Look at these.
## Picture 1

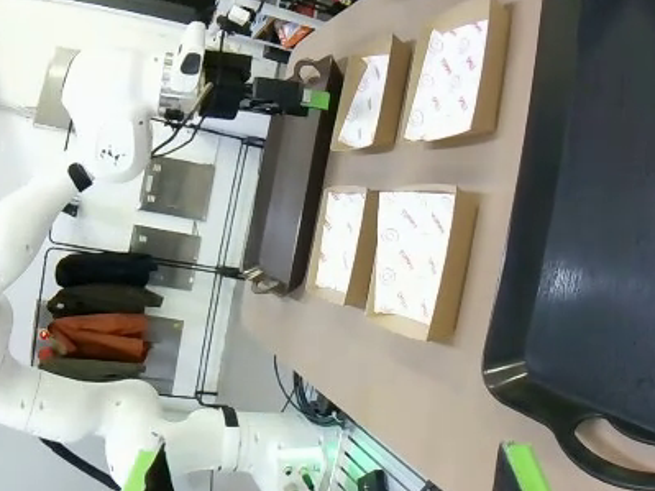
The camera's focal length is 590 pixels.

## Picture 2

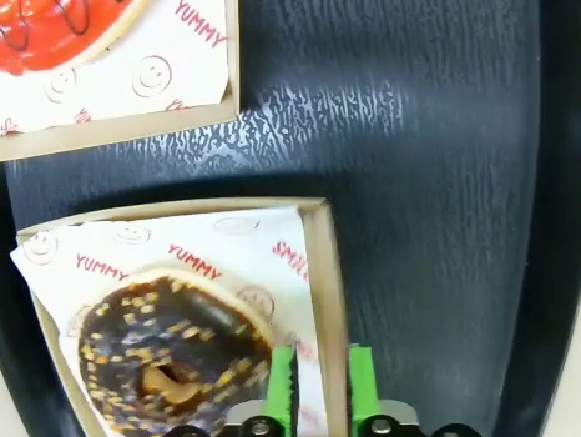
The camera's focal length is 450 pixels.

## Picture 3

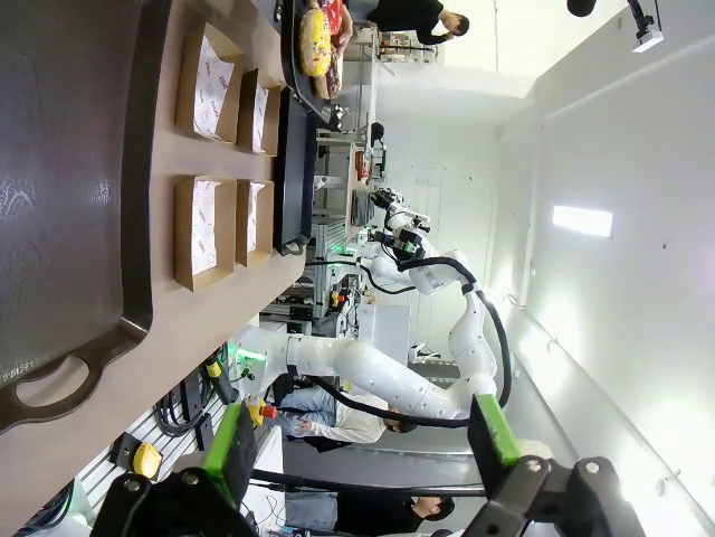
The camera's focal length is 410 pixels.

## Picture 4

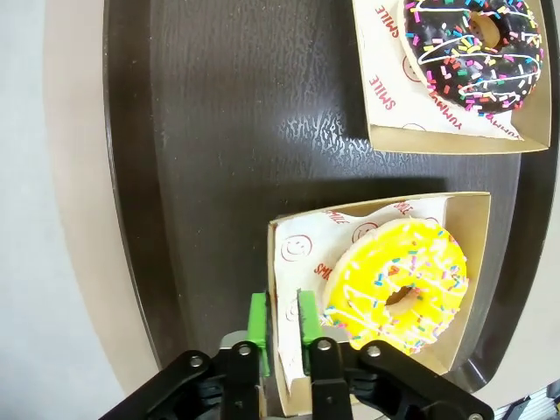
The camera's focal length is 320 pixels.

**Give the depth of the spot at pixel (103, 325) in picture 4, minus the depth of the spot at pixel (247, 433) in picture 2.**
0.128 m.

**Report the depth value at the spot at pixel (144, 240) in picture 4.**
0.182 m.

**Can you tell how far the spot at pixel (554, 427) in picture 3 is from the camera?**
3.171 m.

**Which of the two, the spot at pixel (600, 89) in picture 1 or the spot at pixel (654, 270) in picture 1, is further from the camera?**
The spot at pixel (600, 89) in picture 1.

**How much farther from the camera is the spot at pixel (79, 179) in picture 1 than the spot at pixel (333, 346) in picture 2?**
0.607 m.

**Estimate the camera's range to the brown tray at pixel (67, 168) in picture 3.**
0.267 m.

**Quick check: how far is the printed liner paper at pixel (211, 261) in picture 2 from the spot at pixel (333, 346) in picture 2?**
0.056 m.

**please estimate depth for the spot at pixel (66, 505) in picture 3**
0.356 m.

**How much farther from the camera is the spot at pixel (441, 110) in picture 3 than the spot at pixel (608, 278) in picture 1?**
4.186 m.

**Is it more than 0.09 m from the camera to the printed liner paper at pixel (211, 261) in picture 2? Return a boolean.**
True

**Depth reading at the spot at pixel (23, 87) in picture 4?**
0.163 m.

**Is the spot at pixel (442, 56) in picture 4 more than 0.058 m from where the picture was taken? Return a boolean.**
True

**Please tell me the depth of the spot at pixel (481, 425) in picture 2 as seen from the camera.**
0.221 m.

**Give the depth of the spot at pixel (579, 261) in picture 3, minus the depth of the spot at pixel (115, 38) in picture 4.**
3.115 m.

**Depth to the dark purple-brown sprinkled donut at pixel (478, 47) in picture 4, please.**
0.121 m.

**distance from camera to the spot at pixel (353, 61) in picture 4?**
0.163 m.

